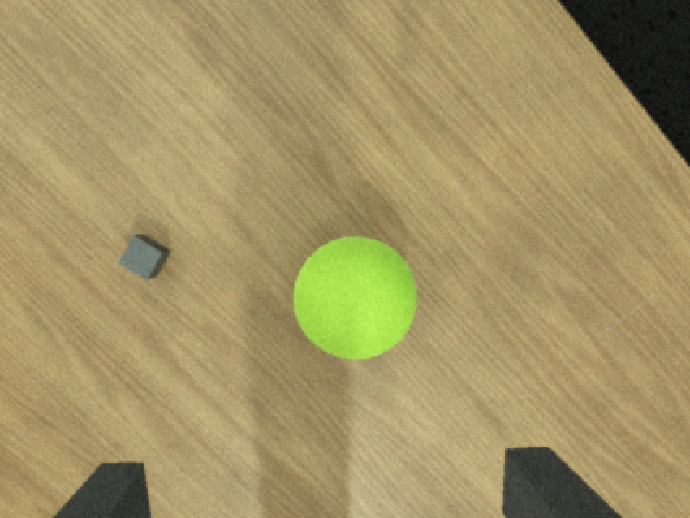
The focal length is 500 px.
From where this photo was taken, how far away is the block near (x=145, y=257) in inches? Roughly is fine. 11
If you measured from the camera, would pixel (x=601, y=431) or the ball near (x=354, y=297) be closer? ball near (x=354, y=297)
Looking at this photo, what's the depth of pixel (x=395, y=377) in inches? Roughly is fine. 12
Measure the straight-line distance from the ball near (x=354, y=297) to the block near (x=145, y=257). (in inches) Roughly is fine. 5
How far does pixel (x=637, y=458) lie from the point of view of this shot in inches? Roughly is fine. 13
What's the range from the camera to pixel (x=166, y=379) in inches? Roughly is fine. 12
Is pixel (x=116, y=322) less than 9 inches away from where the picture was taken? (yes/no) no
